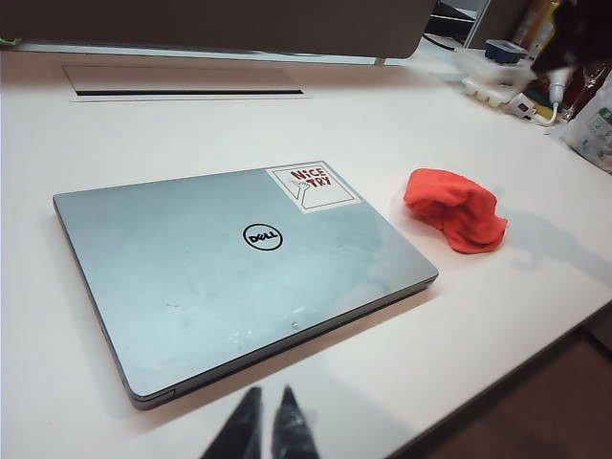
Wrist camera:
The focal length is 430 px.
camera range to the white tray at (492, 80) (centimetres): 102.2
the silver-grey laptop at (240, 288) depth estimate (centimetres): 38.3
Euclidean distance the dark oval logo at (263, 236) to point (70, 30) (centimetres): 48.7
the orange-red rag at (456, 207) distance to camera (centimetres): 55.3
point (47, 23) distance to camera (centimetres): 63.0
